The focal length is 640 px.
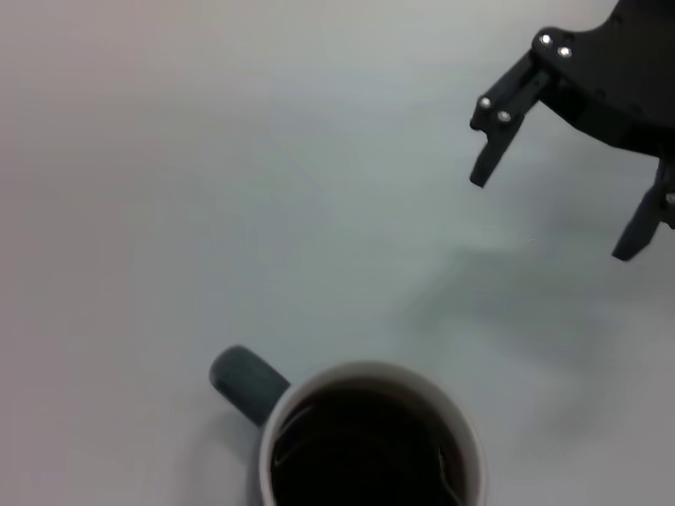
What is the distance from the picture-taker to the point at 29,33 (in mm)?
408

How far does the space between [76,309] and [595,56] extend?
269mm

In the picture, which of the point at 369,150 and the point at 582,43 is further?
the point at 369,150

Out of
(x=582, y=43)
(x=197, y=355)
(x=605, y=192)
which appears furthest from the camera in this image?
(x=605, y=192)

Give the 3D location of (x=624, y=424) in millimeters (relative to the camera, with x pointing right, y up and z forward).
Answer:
(146, -84, 322)

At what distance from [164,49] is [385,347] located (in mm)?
236

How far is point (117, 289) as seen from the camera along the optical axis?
336 millimetres

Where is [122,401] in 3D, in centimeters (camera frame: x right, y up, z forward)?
(-10.0, -7.0, 31.2)

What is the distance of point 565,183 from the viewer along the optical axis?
384 mm

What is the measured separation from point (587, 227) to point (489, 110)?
144 mm

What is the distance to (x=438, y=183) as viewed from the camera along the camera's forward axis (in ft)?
1.242

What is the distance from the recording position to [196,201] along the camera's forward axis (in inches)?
14.28

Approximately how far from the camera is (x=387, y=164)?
0.382 metres

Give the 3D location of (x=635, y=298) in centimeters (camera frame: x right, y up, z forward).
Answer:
(16.6, -2.3, 35.3)

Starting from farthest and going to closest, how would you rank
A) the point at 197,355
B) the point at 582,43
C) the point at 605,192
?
the point at 605,192
the point at 197,355
the point at 582,43

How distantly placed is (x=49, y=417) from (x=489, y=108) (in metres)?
0.244

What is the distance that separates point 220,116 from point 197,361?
0.153 metres

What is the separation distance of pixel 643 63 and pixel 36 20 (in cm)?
35.6

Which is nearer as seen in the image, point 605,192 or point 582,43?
point 582,43

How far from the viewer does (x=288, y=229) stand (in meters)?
0.358

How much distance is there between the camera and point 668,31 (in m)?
0.268

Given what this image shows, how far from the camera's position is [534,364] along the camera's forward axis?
33.3 cm

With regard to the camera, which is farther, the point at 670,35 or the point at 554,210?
the point at 554,210
